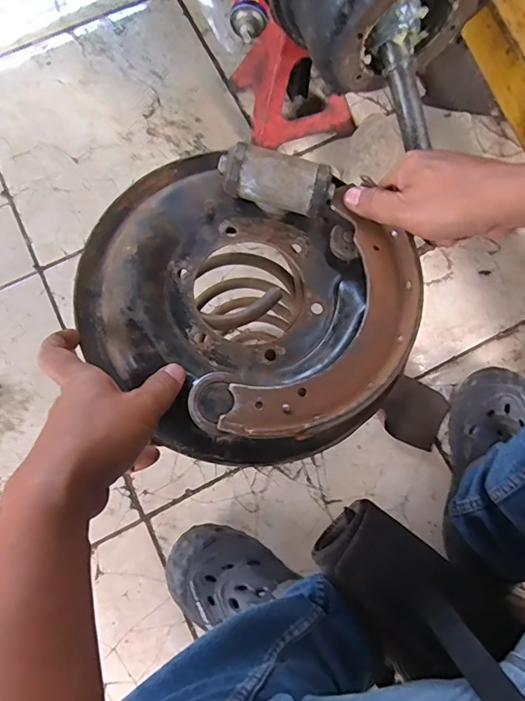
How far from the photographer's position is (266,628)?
1.392 ft

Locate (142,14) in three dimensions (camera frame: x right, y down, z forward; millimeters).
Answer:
(-211, -588, 802)

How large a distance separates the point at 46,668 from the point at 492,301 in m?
0.708

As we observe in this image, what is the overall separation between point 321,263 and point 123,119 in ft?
1.826

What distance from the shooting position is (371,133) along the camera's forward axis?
2.278ft

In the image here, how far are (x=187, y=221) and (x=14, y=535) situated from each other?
0.272 metres

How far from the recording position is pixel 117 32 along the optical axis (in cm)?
79.3

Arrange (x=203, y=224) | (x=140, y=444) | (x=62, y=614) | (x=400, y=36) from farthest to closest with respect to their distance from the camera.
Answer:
(x=400, y=36) > (x=203, y=224) > (x=140, y=444) > (x=62, y=614)

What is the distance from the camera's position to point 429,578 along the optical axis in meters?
0.458

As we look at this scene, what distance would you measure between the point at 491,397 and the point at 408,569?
275mm

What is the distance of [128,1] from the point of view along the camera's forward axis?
2.653 feet

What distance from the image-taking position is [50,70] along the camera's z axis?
2.551 feet

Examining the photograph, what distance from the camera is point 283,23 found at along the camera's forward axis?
485 millimetres

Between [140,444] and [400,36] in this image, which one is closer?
[140,444]

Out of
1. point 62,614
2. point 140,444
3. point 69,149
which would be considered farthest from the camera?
point 69,149

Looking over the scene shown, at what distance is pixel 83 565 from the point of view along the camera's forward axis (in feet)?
0.758

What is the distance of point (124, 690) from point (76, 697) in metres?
0.494

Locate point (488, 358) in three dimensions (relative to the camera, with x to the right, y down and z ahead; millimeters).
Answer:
(335, 11, 680)

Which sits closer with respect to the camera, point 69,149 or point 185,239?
point 185,239

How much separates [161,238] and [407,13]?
1.036 ft

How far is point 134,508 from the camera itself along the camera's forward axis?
0.629 m

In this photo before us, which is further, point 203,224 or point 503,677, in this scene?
point 203,224

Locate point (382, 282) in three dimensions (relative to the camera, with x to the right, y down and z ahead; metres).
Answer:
(0.096, -0.054, 0.366)
